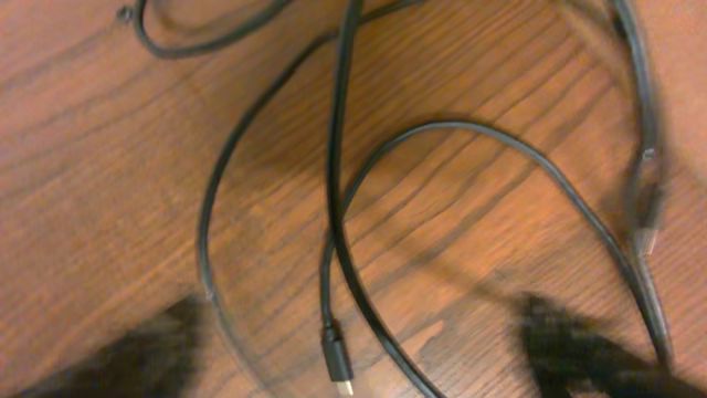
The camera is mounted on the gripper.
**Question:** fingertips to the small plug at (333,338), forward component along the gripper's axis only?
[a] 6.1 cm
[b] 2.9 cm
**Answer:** [a]

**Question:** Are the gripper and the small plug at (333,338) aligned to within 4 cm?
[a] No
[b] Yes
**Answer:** [a]

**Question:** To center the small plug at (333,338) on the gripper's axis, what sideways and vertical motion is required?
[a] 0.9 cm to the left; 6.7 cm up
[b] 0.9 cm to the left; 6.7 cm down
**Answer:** [b]

